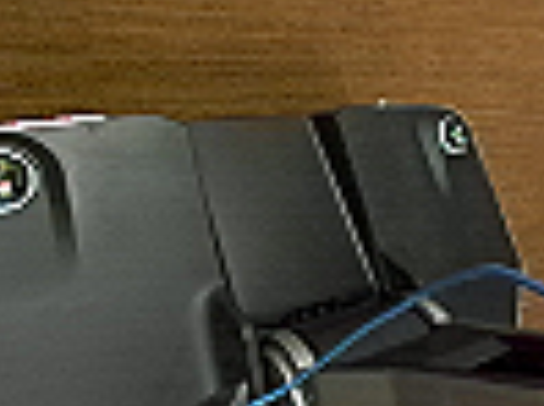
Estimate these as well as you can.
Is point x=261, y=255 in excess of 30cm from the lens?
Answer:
yep
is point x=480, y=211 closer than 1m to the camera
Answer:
yep
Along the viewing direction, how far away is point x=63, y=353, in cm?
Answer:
43.7cm
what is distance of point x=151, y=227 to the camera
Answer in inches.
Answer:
19.3in
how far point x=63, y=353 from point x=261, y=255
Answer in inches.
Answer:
8.3in
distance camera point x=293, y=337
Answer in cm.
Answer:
43.0cm
